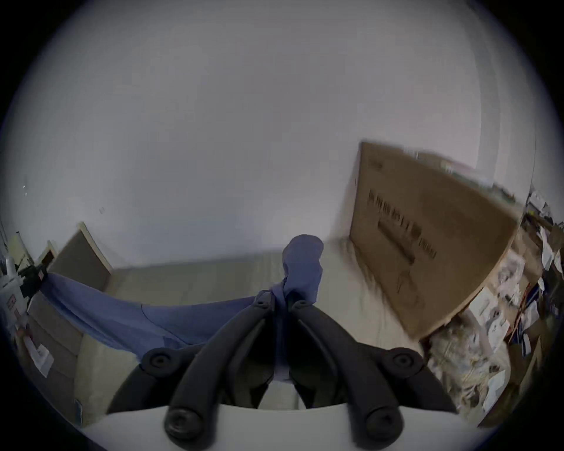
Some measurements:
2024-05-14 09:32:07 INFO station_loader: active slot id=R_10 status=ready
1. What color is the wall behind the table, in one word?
White
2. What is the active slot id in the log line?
R_10
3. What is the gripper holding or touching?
A piece of blue fabric
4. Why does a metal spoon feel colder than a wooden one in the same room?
Metal conducts heat away from your hand faster than wood does.
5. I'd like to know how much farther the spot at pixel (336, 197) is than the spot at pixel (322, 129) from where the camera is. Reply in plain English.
With the spot at pixel (322, 129) set to zero depth, the spot at pixel (336, 197) sits at 0.175 m.
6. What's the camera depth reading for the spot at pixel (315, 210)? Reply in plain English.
Along the camera's viewing axis, the spot at pixel (315, 210) is 0.720 m out.
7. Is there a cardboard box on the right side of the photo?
Yes
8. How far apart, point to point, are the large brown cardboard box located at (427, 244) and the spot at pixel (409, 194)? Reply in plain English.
The real-world distance between the large brown cardboard box located at (427, 244) and the spot at pixel (409, 194) is approximately 0.148 m.
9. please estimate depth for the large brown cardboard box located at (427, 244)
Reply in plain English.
The camera depth at the large brown cardboard box located at (427, 244) is 0.330 m.
